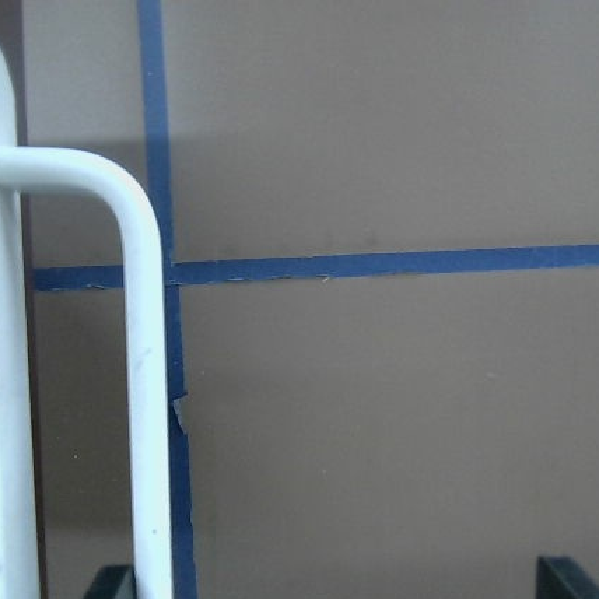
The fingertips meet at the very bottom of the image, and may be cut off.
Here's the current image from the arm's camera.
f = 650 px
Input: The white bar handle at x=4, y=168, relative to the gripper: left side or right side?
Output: left
